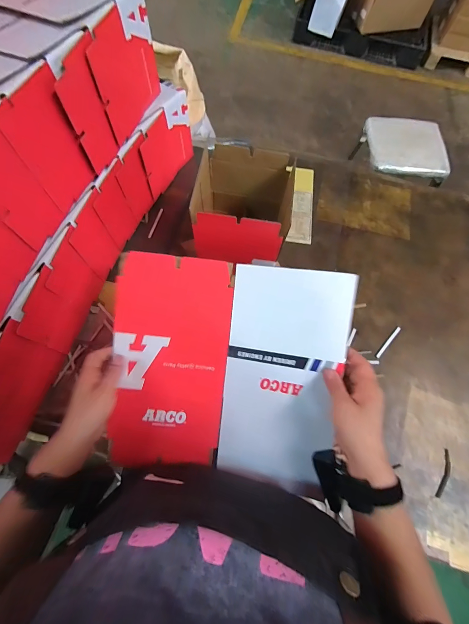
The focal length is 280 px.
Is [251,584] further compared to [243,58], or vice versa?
[243,58]

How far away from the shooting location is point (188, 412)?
442 millimetres

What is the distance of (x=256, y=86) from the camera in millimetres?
1953

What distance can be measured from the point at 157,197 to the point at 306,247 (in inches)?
16.27

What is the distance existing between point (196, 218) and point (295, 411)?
37.1 centimetres

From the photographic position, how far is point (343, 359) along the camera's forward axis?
38.6cm

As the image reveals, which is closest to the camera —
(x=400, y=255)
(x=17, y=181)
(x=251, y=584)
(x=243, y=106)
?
(x=251, y=584)

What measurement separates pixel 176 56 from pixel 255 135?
0.871m

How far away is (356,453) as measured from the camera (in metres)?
0.336

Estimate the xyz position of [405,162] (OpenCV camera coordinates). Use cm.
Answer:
(65.0, -57.1, 106.6)

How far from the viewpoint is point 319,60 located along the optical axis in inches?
82.57

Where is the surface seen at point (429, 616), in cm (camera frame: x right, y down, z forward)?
(19.2, 30.0, 27.6)

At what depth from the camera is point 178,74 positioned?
3.453ft

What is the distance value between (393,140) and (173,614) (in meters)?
1.376

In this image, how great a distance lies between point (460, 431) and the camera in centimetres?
56.1

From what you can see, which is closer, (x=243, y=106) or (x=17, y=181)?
(x=17, y=181)

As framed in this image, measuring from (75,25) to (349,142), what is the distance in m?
1.836

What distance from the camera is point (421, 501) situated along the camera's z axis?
0.523m

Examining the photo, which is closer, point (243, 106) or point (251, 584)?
point (251, 584)

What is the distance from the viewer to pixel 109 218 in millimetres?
598

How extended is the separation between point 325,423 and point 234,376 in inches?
5.73

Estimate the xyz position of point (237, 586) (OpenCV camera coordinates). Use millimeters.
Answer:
(2, 188, 192)

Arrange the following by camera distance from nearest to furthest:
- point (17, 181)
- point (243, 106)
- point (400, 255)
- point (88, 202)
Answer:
point (17, 181) < point (88, 202) < point (400, 255) < point (243, 106)
